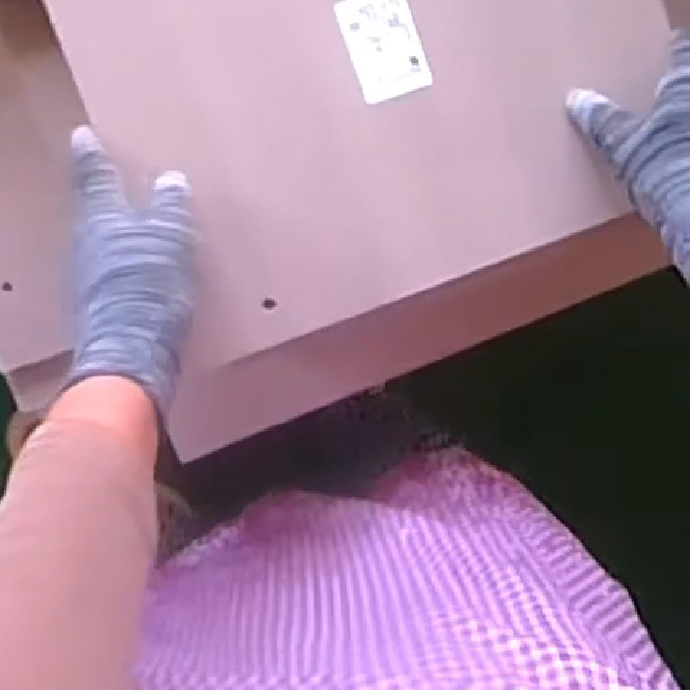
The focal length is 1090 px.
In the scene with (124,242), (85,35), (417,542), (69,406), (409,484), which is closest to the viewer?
(69,406)

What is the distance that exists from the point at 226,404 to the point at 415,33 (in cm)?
30.1

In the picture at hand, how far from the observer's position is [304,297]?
0.643m

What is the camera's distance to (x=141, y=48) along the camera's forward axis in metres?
0.606

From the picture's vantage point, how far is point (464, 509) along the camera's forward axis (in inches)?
31.13

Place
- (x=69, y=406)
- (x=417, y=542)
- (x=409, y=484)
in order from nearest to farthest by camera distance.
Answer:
(x=69, y=406)
(x=417, y=542)
(x=409, y=484)

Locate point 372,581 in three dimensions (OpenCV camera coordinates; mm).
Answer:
(18, 138, 676)

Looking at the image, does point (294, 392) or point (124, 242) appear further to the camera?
point (294, 392)

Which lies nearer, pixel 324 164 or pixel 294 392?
pixel 324 164

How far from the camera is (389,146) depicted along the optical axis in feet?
2.061

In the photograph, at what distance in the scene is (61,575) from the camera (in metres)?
0.443

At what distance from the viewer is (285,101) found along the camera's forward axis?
2.024 ft

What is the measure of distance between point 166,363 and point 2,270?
0.939 ft

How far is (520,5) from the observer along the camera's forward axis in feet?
2.019

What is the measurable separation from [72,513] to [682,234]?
31.4 cm

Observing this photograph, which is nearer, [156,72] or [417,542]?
[156,72]

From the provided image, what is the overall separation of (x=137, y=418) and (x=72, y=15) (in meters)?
0.242

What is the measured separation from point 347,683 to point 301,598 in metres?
0.199

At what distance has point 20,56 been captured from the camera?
2.362 ft

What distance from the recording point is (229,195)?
628 millimetres

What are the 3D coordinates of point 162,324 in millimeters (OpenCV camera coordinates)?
(-85, -11, 526)

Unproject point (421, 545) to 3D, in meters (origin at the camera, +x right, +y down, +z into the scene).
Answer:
(0.049, 0.122, 0.701)

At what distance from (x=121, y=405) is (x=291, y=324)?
0.168m
